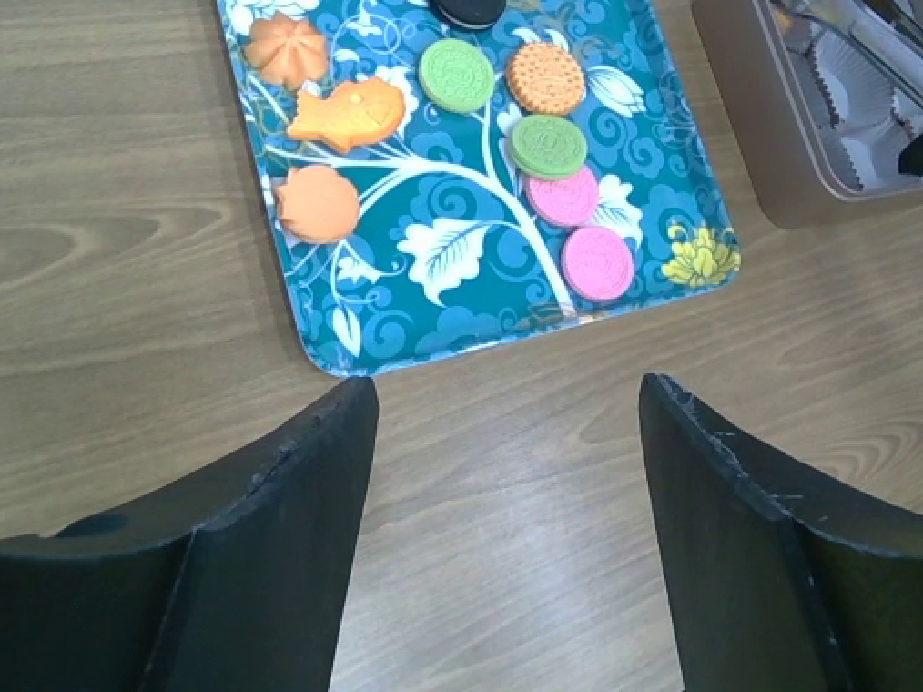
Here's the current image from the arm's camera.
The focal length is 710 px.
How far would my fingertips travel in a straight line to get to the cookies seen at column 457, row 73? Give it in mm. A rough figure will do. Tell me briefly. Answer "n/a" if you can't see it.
I estimate 293 mm.
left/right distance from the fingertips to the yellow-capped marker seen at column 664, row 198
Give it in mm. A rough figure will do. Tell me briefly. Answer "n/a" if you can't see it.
n/a
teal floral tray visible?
Yep
